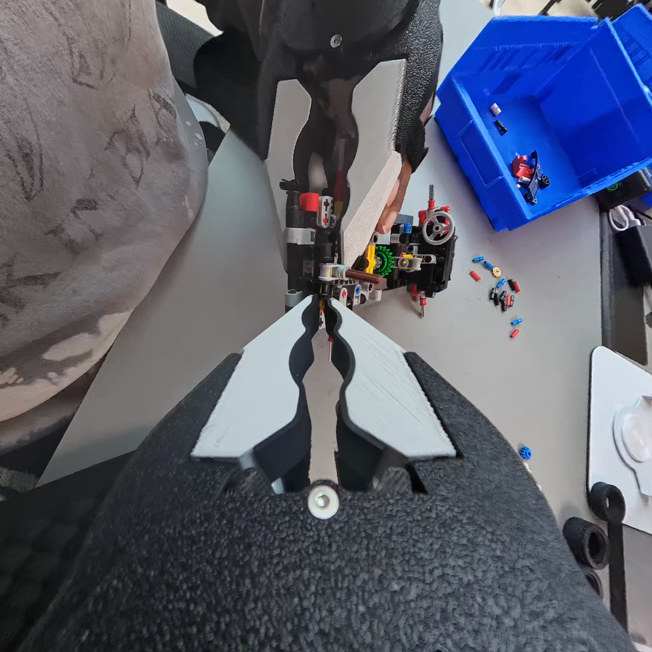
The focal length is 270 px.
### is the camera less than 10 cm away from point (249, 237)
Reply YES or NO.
NO.

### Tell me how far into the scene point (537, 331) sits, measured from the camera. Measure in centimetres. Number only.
37.1

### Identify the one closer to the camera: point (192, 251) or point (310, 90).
point (310, 90)

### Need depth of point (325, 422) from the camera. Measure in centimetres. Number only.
25.0

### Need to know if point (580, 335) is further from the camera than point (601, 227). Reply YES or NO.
NO.

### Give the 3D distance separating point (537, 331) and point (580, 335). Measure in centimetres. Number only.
9.1

